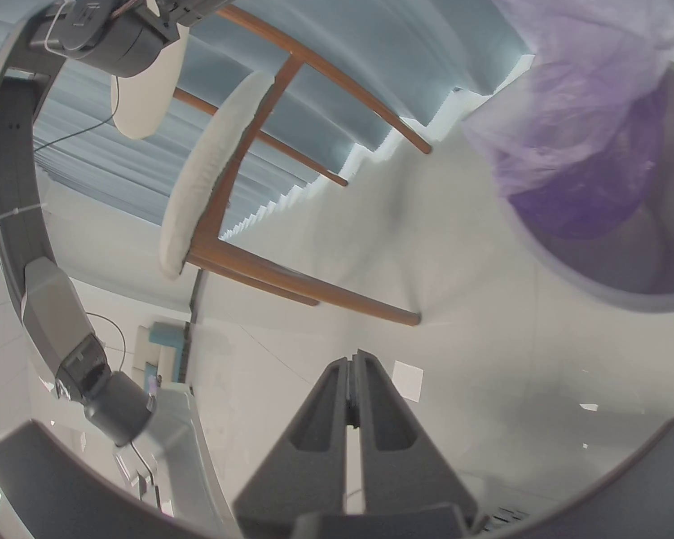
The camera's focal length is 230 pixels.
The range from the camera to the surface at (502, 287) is 30.0 cm.
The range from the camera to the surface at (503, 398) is 25.6 cm.
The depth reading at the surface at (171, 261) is 24.2 cm.
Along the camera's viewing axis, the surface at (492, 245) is 32.5 cm out.
